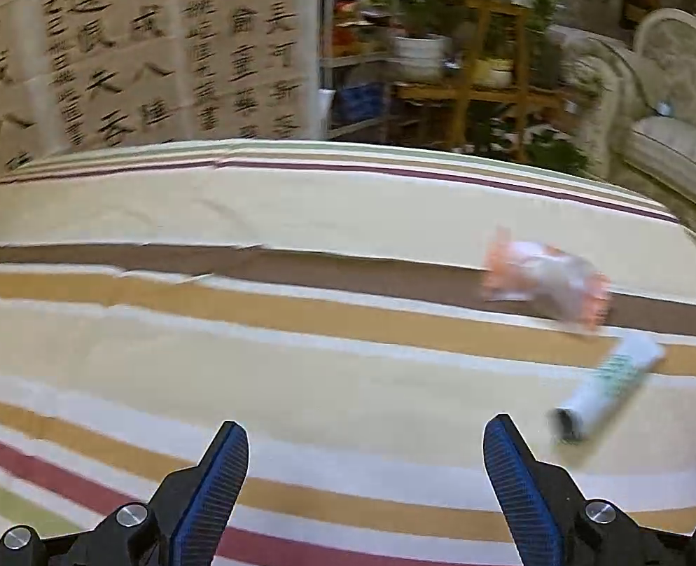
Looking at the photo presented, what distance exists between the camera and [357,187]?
0.317 metres

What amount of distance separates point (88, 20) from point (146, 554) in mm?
883

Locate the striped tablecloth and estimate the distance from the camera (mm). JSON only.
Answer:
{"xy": [150, 354], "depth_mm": 189}

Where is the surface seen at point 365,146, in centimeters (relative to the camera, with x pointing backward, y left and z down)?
(-37.9, -1.6, -12.5)

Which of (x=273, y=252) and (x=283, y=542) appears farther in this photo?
(x=273, y=252)

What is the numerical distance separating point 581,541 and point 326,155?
13.74 inches

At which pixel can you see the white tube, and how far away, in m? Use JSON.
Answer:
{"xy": [605, 389], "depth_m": 0.156}

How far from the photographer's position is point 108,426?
6.17 inches

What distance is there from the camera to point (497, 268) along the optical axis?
0.224 metres

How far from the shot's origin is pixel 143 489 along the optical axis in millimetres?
136

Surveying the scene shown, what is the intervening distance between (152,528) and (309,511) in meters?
0.079

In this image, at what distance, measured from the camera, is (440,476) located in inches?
5.69

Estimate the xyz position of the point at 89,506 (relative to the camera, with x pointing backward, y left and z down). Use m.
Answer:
(-0.127, 0.102, 0.083)

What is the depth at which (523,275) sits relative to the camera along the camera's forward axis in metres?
0.217

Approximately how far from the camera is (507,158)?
1.331 meters

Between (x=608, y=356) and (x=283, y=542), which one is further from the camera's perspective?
(x=608, y=356)

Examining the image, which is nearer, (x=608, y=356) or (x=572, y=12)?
(x=608, y=356)

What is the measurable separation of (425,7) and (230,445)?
1.297 m

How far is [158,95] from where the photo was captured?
0.770 metres
